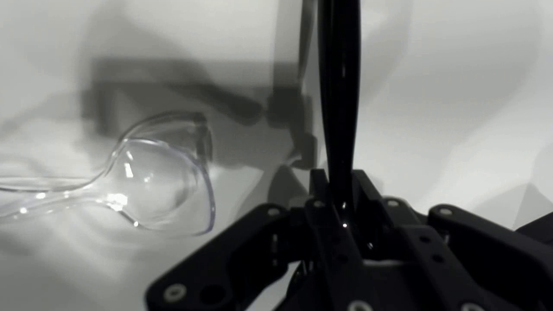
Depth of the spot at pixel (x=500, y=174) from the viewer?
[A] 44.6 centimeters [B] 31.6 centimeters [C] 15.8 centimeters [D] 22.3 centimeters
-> D
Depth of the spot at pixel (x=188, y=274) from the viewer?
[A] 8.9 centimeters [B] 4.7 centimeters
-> A
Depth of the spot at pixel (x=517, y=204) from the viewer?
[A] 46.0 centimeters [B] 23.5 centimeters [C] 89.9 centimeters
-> B
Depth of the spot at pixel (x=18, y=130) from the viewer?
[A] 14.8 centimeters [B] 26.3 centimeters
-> A
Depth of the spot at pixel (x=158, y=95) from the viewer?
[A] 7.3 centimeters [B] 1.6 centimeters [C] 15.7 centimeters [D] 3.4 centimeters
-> C
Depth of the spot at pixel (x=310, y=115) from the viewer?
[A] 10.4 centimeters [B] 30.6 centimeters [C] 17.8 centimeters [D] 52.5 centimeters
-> C
